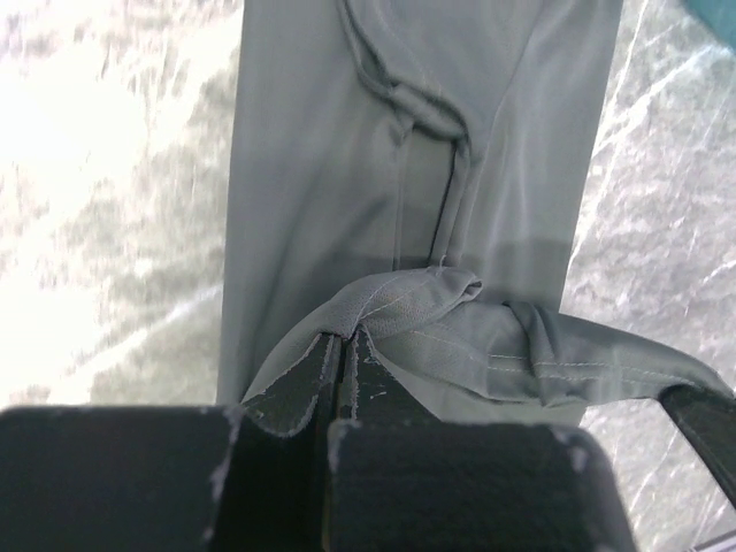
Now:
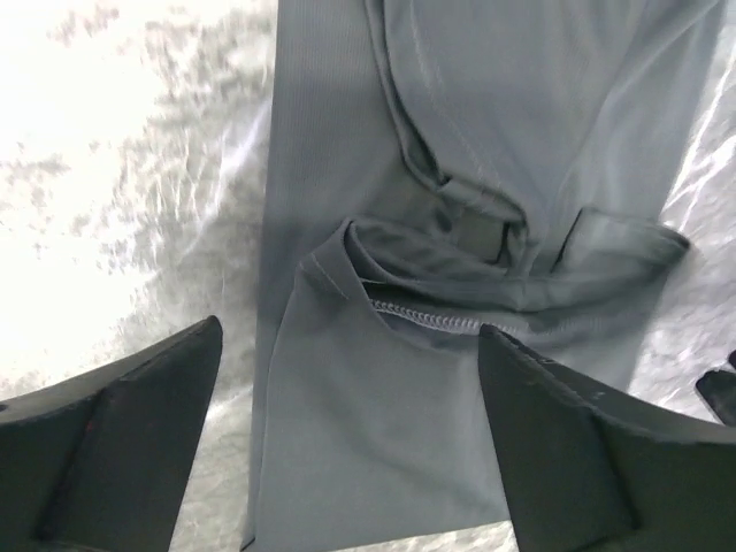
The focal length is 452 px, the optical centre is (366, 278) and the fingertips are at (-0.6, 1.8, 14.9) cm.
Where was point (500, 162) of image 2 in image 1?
[442, 76]
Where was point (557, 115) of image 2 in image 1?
[492, 52]
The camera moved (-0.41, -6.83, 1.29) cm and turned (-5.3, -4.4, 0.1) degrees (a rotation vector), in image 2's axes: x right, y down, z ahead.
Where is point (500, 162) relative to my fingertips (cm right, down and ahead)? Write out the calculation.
Match in image 1: (442, 76)
Lens distortion: small
Corrected for the turn = (442, 76) rotated by (5.3, 4.4, -0.1) degrees = (482, 19)
Parallax in y = 19 − 162 = -143 px
Pixels from centre = 19 − 278 = -259 px
Depth = (focal length × move down − pixels from centre × move ahead) / parallax = (452 × (-6.83) − (-259) × 1.29) / (-143) = (-3087.16 − (-334.11)) / (-143) = -2753.05 / (-143) = 19.3 cm
Right of the camera = (x − centre x) × depth / focal length = (500 − 366) × 19.3 / 452 = 5.7 cm
Down from the camera = (y − centre y) × depth / focal length = (162 − 278) × 19.3 / 452 = -5.0 cm
From the fingertips = (right, down, depth) − fingertips = (5.7, -5.0, 19.3) − (-0.6, 1.8, 14.9) = (6.3, -6.8, 4.4) cm
Between the fingers? no
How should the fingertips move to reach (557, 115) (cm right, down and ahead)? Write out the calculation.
Match in image 1: (492, 52)
Lens distortion: small
Corrected for the turn = (492, 52) rotated by (5.3, 4.4, -0.1) degrees = (538, -10)
Parallax in y = -10 − 115 = -125 px
Pixels from centre = -10 − 278 = -288 px
Depth = (focal length × move down − pixels from centre × move ahead) / parallax = (452 × (-6.83) − (-288) × 1.29) / (-125) = (-3087.16 − (-371.52)) / (-125) = -2715.64 / (-125) = 21.7 cm
Right of the camera ≈ 9.3 cm
Down from the camera ≈ -8.0 cm
From the fingertips = (right, down, depth) − fingertips = (9.3, -8.0, 21.7) − (-0.6, 1.8, 14.9) = (9.9, -9.8, 6.8) cm
Between the fingers? no
